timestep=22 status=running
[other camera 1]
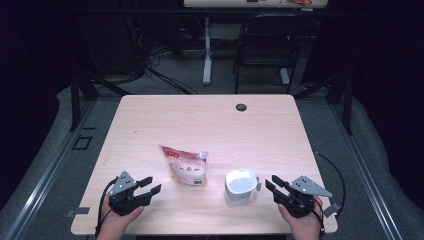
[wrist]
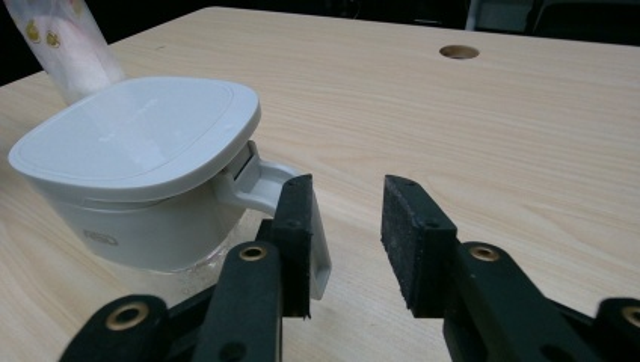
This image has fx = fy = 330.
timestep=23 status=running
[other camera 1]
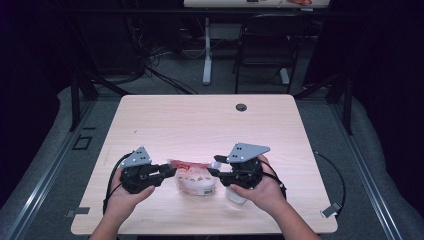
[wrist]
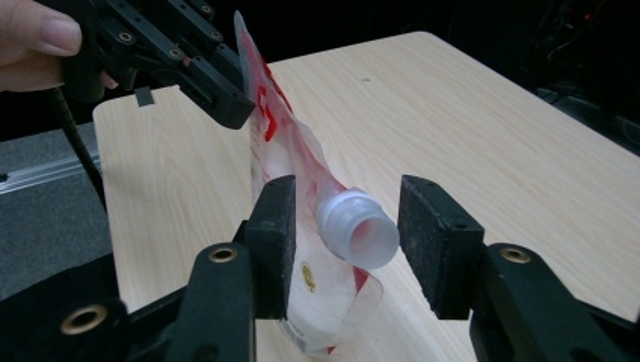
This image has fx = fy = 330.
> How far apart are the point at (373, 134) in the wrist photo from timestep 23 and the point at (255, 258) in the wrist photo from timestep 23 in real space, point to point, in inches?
14.8 inches
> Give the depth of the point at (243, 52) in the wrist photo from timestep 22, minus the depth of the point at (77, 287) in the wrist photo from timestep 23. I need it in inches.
5.9 inches
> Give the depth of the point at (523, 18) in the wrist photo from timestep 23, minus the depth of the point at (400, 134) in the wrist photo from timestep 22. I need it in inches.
39.2 inches
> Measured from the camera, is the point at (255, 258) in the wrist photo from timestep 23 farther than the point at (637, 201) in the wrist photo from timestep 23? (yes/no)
No
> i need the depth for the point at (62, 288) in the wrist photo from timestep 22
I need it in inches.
8.2 inches
